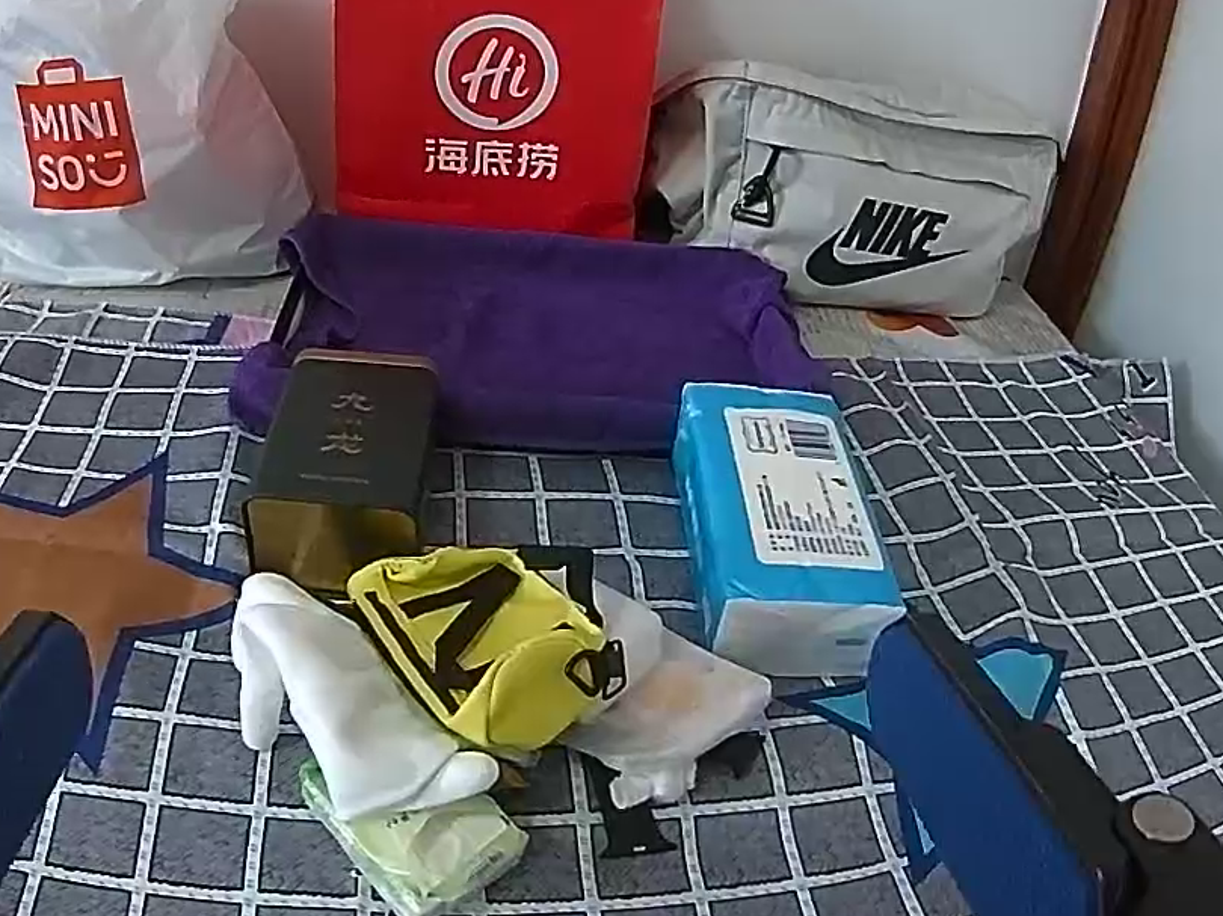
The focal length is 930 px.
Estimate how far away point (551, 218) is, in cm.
69.3
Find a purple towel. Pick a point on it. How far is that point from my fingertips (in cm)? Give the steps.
Where the fingertips would meet: at (481, 598), depth: about 13.1 cm
Purple towel: at (559, 338), depth: about 63.4 cm
Ahead = object depth - fingertip depth = 63.4 - 13.1 = 50.3 cm
Right of the fingertips: about 5.2 cm
Down from the fingertips: about -4.7 cm
Distance = sqrt(ahead^2 + right^2 + down^2) = sqrt(50.3^2 + 5.2^2 + (-4.7)^2) = 50.8 cm
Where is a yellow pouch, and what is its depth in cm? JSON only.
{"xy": [483, 639], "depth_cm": 35.5}
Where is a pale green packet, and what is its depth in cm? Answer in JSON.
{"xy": [434, 856], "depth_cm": 29.8}
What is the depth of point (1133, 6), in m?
0.690
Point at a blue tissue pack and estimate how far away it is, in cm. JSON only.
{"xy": [785, 550], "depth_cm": 40.1}
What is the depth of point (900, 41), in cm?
75.1
